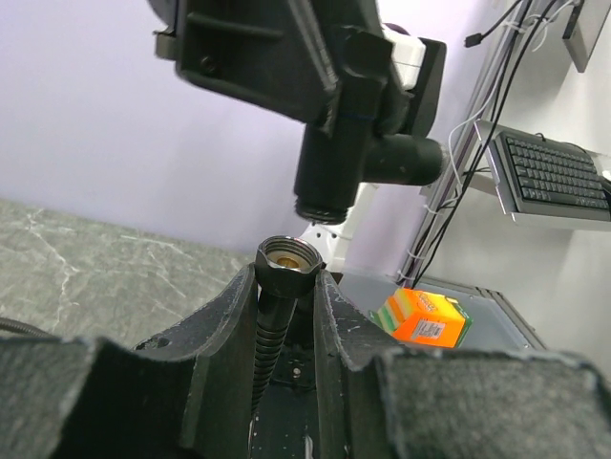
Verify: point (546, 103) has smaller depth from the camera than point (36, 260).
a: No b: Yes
a
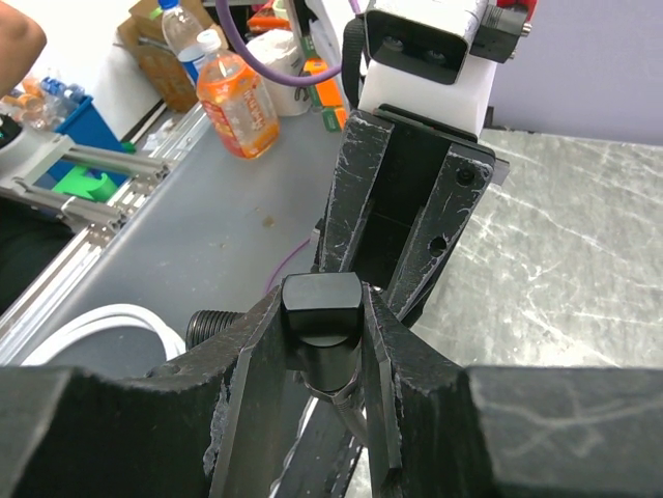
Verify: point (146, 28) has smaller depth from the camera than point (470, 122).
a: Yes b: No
b
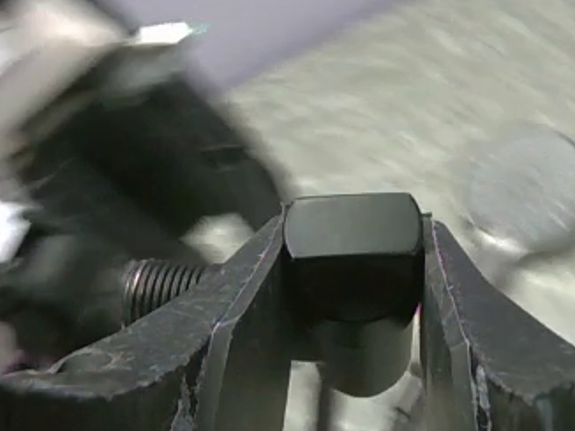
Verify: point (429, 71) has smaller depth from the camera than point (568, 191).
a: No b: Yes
a
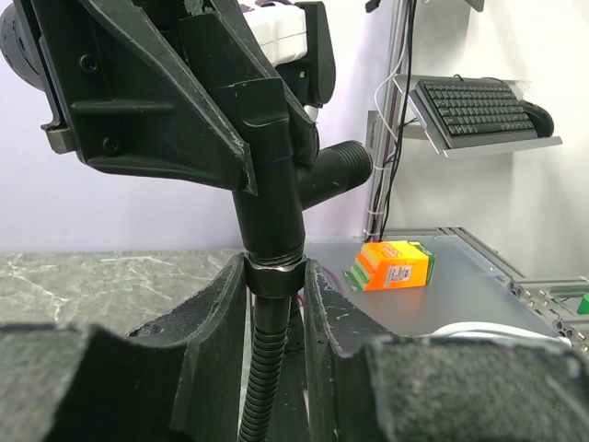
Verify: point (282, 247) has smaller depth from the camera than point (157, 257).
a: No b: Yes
b
